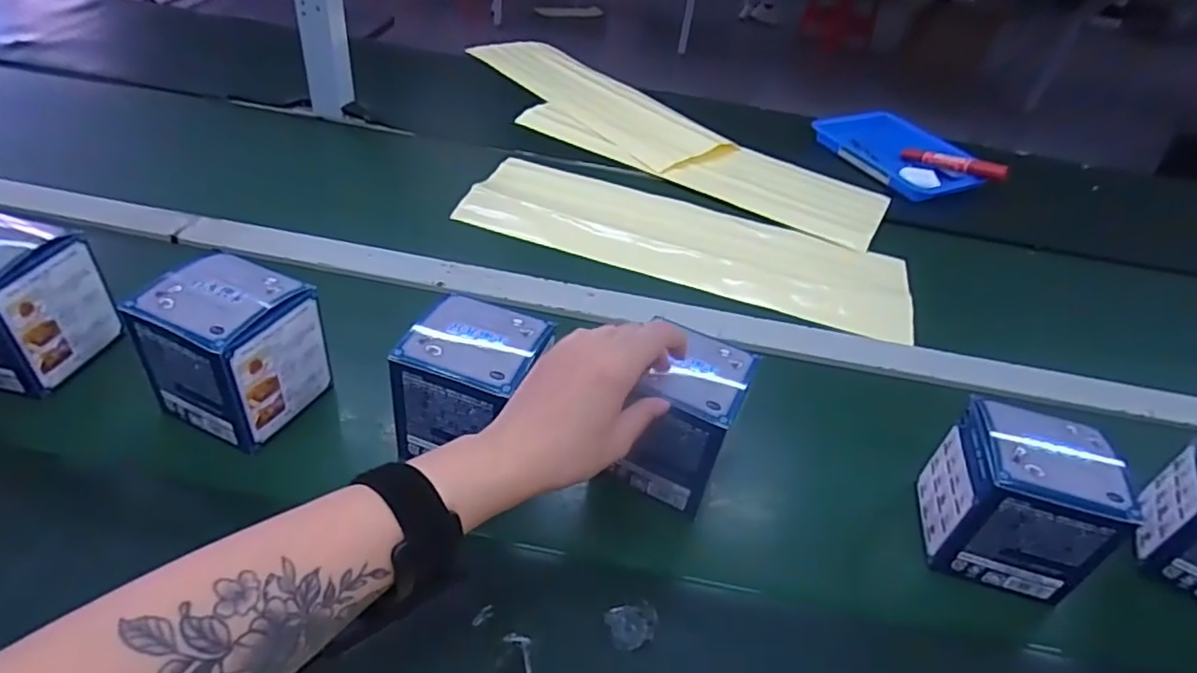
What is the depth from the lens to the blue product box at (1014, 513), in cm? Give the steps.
Edge pixels: (923, 466), (1137, 526)
Real size across the line of sight ≈ 14.5 cm
Size in the image = √((1137 - 923)² + (526 - 466)²) = 222 px
Focal length ≈ 640 px
Distance = focal length × real size / size in the image = 640 × 14.5 / 222 = 41.8 cm
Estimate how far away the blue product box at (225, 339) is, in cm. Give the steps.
Edge pixels: (187, 263), (265, 443)
Real size across the line of sight ≈ 13.3 cm
Size in the image = √((265 - 187)² + (443 - 263)²) = 196 px
Distance = focal length × real size / size in the image = 640 × 13.3 / 196 = 43.4 cm
